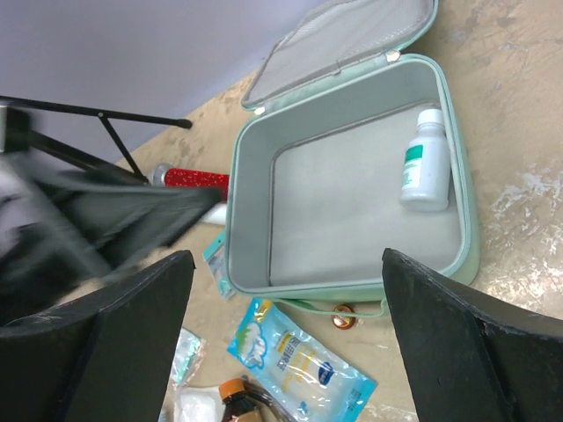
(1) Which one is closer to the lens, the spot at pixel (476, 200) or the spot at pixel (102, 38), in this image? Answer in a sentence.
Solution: In the comparison between the spot at pixel (476, 200) and the spot at pixel (102, 38), the closer to the camera is the spot at pixel (476, 200).
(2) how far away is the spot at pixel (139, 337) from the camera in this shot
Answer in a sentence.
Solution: The range from the camera to the spot at pixel (139, 337) is 0.097 m.
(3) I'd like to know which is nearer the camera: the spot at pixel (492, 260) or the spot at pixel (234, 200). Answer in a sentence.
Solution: Between the spot at pixel (492, 260) and the spot at pixel (234, 200), the one more in the foreground is the spot at pixel (492, 260).
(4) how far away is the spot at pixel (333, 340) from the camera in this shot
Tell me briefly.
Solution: The spot at pixel (333, 340) sits 0.379 m from the camera.
